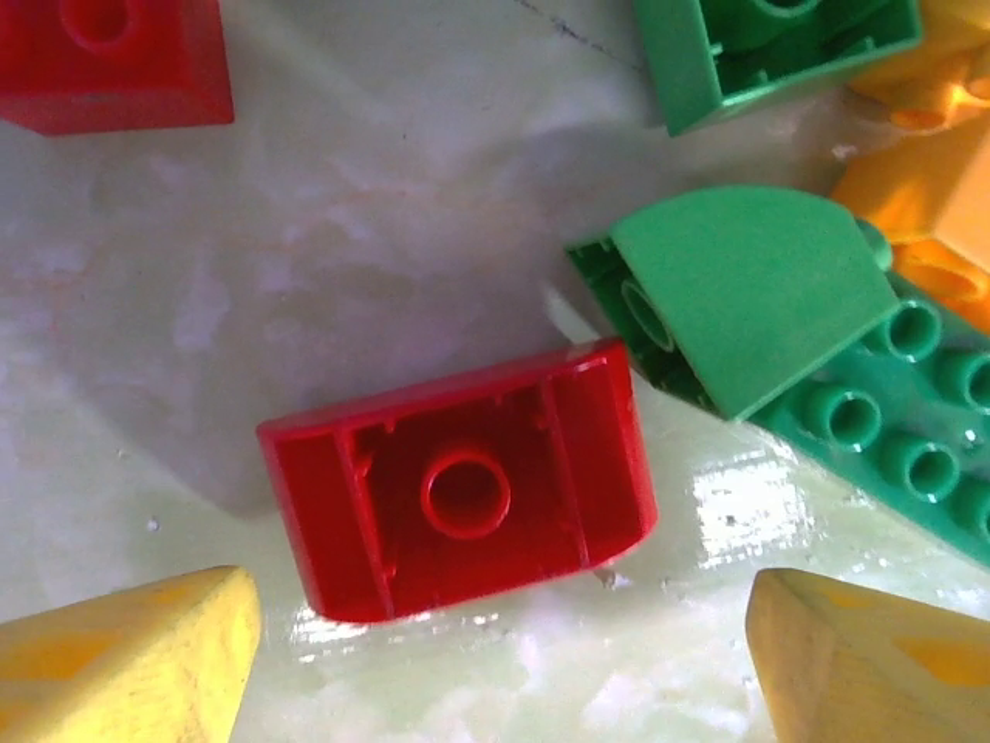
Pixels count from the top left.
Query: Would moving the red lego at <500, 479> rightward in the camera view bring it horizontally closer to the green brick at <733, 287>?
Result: yes
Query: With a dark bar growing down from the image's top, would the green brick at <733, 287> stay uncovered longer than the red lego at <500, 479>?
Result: no
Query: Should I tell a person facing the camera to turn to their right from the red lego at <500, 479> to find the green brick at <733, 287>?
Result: no
